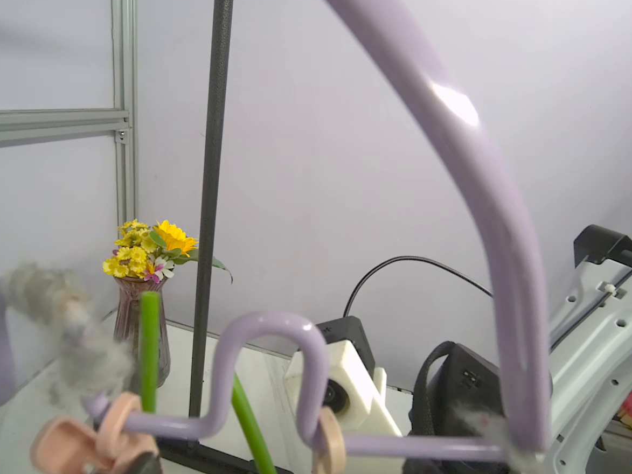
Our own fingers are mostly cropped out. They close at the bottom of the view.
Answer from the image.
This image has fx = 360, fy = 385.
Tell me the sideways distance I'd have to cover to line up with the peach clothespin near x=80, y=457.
Left: 0.058 metres.

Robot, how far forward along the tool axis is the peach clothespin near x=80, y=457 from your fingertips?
0.006 metres.

